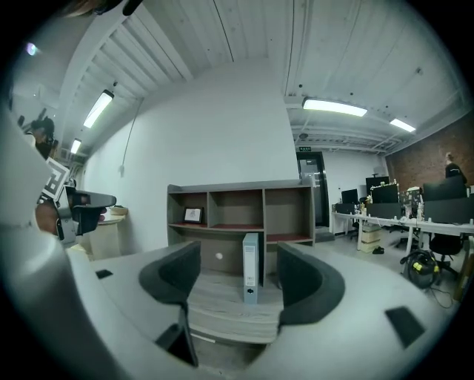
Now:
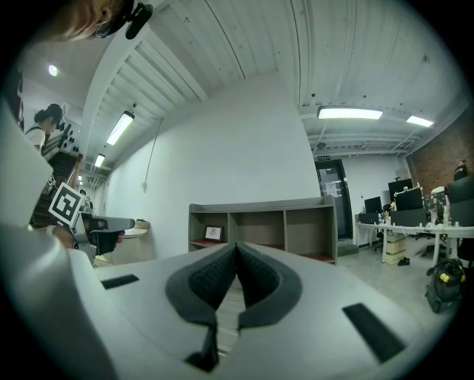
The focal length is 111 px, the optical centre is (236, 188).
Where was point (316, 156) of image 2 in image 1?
[298, 147]
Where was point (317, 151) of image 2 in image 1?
[299, 141]
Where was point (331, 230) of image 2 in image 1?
[308, 211]
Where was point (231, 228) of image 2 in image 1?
[210, 209]
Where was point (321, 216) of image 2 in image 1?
[299, 197]
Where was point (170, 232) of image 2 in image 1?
[149, 217]
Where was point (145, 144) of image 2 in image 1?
[123, 125]
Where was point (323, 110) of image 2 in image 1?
[308, 101]
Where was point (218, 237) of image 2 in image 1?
[197, 219]
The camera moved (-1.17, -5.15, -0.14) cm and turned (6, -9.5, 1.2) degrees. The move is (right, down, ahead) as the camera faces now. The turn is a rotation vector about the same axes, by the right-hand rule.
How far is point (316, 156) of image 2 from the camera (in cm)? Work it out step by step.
In image 1: (298, 147)
Lens distortion: too large to triangulate
Depth by eye: about 238.1 cm
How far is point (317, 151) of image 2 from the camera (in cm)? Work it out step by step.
In image 1: (299, 141)
Lens distortion: too large to triangulate
Depth by eye: about 253.6 cm
